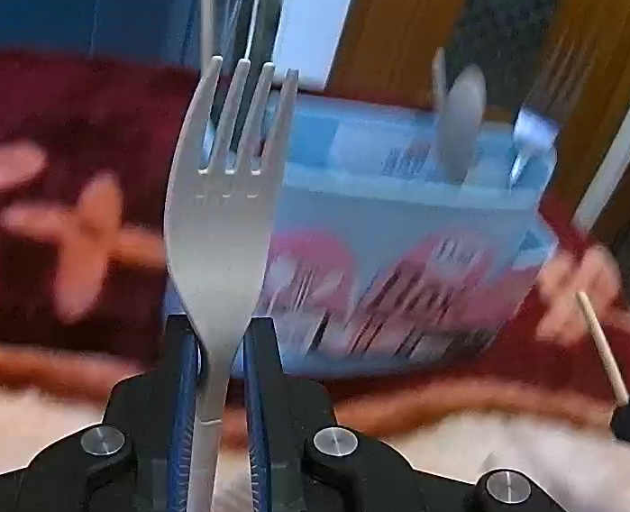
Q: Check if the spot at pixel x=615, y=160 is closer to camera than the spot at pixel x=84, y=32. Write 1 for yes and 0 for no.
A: 0
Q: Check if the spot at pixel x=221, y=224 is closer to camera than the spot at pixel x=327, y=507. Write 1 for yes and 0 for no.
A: 0
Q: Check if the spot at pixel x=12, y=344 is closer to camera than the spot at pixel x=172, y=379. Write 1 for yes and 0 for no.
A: 0
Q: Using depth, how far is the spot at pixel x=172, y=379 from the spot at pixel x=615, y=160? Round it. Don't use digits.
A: One hundred sixty-six centimetres.
